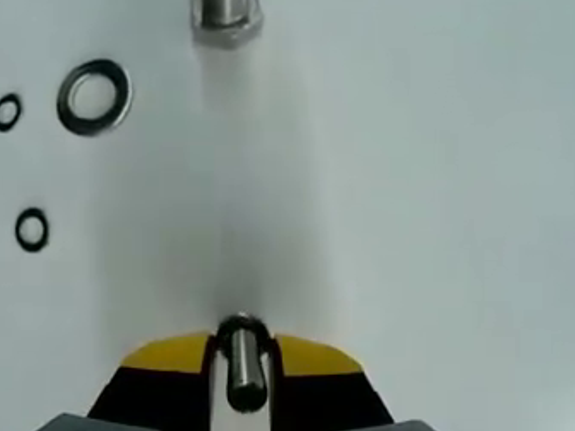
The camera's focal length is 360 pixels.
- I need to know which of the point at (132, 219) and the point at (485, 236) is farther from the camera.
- The point at (485, 236)
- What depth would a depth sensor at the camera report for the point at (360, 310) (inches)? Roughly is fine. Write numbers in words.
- Six inches
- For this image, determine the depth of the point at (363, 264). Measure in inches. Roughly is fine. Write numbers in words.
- Six inches
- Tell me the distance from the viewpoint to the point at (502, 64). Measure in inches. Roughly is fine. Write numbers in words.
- Seven inches
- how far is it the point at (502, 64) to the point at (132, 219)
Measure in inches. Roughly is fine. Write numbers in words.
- Eight inches
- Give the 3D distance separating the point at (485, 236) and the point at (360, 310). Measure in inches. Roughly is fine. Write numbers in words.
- Three inches
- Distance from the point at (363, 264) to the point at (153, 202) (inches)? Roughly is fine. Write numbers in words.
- Three inches
